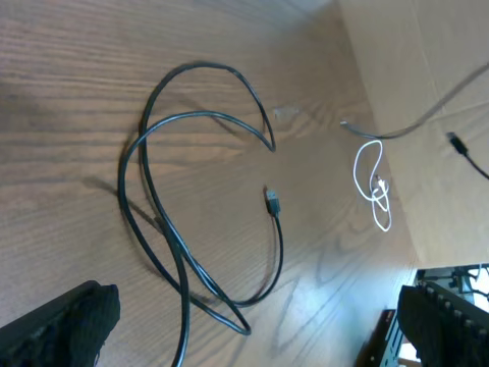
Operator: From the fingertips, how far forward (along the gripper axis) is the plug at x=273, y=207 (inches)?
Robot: Roughly 11.8 inches.
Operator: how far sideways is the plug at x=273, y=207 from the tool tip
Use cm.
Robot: For the plug at x=273, y=207: 1.6 centimetres right.
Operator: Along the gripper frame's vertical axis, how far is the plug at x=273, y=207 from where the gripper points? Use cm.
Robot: Move the gripper 14.3 centimetres down.
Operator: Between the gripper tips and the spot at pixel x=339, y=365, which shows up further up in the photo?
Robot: In the photo, the gripper tips appear further up.
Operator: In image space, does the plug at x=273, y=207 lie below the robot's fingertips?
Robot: No.
